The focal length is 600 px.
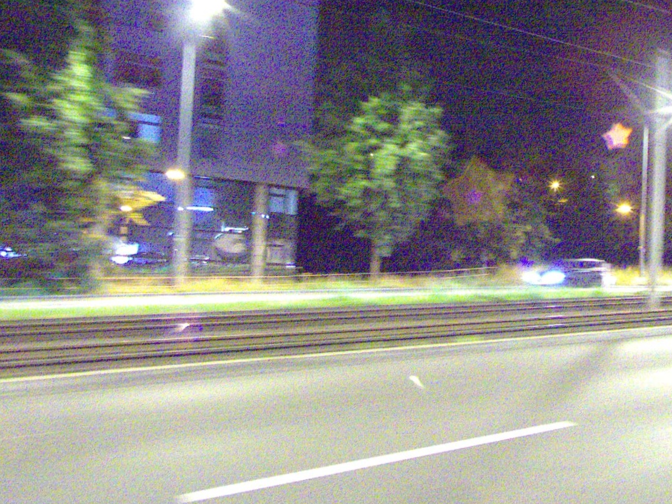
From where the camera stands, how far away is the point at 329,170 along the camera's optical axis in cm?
3194

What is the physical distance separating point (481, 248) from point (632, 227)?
20933 mm

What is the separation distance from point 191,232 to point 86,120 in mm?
14368

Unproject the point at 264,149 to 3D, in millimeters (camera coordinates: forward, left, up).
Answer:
(40144, 4834, 6609)

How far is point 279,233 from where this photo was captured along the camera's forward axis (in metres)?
41.5

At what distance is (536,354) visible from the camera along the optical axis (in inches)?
319

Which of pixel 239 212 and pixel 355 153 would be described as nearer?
pixel 355 153

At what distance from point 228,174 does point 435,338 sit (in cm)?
3235

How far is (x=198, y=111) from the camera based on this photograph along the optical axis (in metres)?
38.2

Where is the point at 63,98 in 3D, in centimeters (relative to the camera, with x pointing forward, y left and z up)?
(2362, 1065, 576)

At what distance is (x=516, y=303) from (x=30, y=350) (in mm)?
11403

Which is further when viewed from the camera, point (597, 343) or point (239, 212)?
point (239, 212)

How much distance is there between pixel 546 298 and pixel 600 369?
37.9 feet

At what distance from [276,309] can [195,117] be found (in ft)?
89.7

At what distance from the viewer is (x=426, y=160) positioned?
29371 millimetres

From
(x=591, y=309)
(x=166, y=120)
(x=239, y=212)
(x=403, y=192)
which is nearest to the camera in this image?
(x=591, y=309)

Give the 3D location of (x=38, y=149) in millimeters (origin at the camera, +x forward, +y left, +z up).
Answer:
(22260, 10943, 3642)

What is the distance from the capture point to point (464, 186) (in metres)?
44.3

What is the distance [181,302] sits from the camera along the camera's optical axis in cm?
1393

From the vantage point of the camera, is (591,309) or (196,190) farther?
(196,190)

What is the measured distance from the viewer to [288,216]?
41.5 meters

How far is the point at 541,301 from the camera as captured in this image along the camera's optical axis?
15.9 meters

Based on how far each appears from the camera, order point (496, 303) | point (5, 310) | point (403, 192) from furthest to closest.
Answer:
point (403, 192) → point (496, 303) → point (5, 310)
